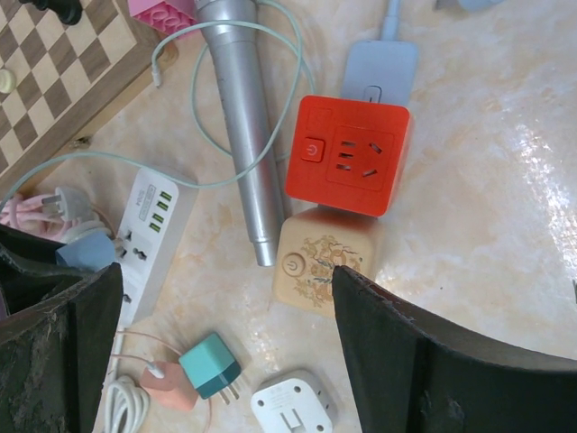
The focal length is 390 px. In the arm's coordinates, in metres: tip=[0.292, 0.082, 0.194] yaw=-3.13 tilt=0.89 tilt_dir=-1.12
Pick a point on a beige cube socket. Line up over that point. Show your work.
Beige cube socket: at (328, 236)
Where the gripper would land: (303, 241)
Error right in the image: about 0.015 m
Error up in the image: about 0.004 m
Image right, in the arm's axes = (cos(yaw), sin(yaw)) = (cos(-3.13), sin(-3.13)) = (-1.000, -0.012)
Image up, in the arm's axes = (-sin(yaw), cos(yaw)) = (0.012, -1.000)
Move = error right * image right + error up * image up = 0.015 * (-1.000, -0.012) + 0.004 * (0.012, -1.000) = (-0.015, -0.004) m
Goal = tip + move = (0.292, 0.082) + (-0.015, -0.004) = (0.277, 0.078) m
Length of the move = sqrt((-0.015)^2 + (-0.004)^2) = 0.016 m
Lined up to begin with (within 0.02 m)? 0.016 < 0.02, so yes
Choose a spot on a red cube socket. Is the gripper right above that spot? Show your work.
Red cube socket: at (350, 140)
Where the gripper would land: (303, 241)
Error right in the image: about 0.027 m
Error up in the image: about 0.059 m
Image right, in the arm's axes = (cos(yaw), sin(yaw)) = (cos(-3.13), sin(-3.13)) = (-1.000, -0.012)
Image up, in the arm's axes = (-sin(yaw), cos(yaw)) = (0.012, -1.000)
Move = error right * image right + error up * image up = 0.027 * (-1.000, -0.012) + 0.059 * (0.012, -1.000) = (-0.026, -0.059) m
Goal = tip + move = (0.292, 0.082) + (-0.026, -0.059) = (0.266, 0.023) m
Length of the move = sqrt((-0.026)^2 + (-0.059)^2) = 0.064 m
Lined up (within 0.02 m)? 0.064 >= 0.02, so no
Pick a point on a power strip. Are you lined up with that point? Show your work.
Power strip: at (161, 200)
Where the gripper would land: (303, 241)
Error right in the image: about -0.146 m
Error up in the image: about 0.020 m
Image right, in the arm's axes = (cos(yaw), sin(yaw)) = (cos(-3.13), sin(-3.13)) = (-1.000, -0.012)
Image up, in the arm's axes = (-sin(yaw), cos(yaw)) = (0.012, -1.000)
Move = error right * image right + error up * image up = -0.146 * (-1.000, -0.012) + 0.020 * (0.012, -1.000) = (0.146, -0.018) m
Goal = tip + move = (0.292, 0.082) + (0.146, -0.018) = (0.438, 0.064) m
Length of the move = sqrt(0.146^2 + (-0.018)^2) = 0.147 m
Lined up (within 0.02 m)? 0.147 >= 0.02, so no
